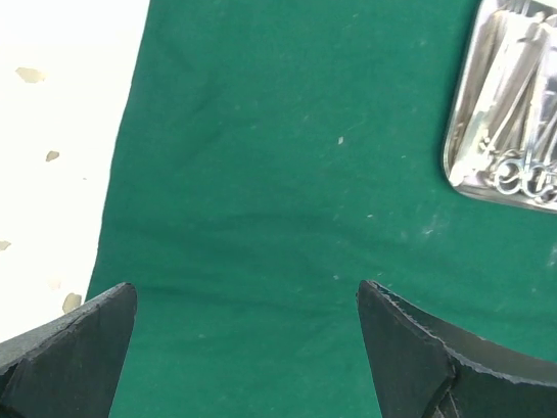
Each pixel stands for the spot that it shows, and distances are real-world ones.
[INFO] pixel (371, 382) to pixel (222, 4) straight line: 30.7 centimeters
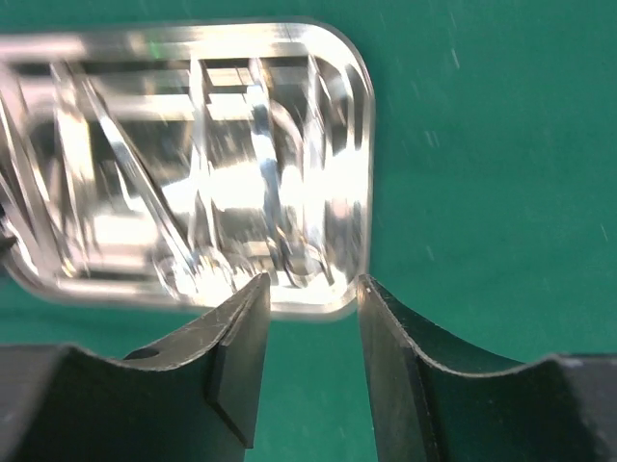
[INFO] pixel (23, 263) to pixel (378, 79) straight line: 26.6 centimeters
